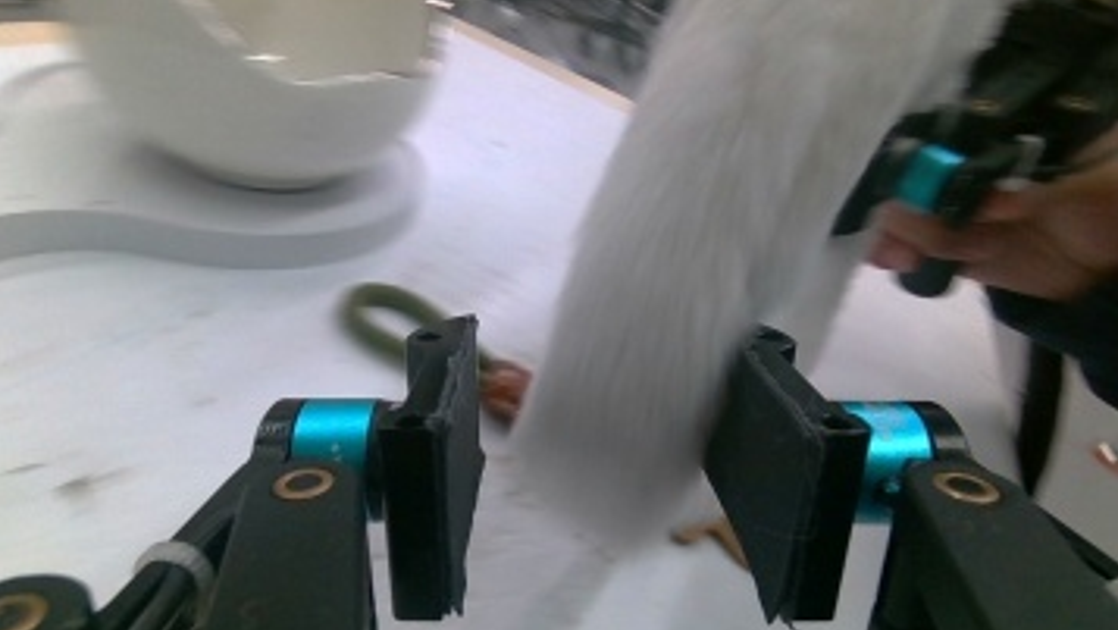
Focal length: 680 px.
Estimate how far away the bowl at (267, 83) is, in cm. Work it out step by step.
True span ≈ 11.2 cm
Edge pixels: (104, 90), (427, 90)
Span in the image = 427 - 104 = 323 px
Distance = focal length * true span / span in the image = 680 * 11.2 / 323 = 23.6 cm
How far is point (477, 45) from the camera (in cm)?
58.9
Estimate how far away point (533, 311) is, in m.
0.29
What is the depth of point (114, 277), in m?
0.23
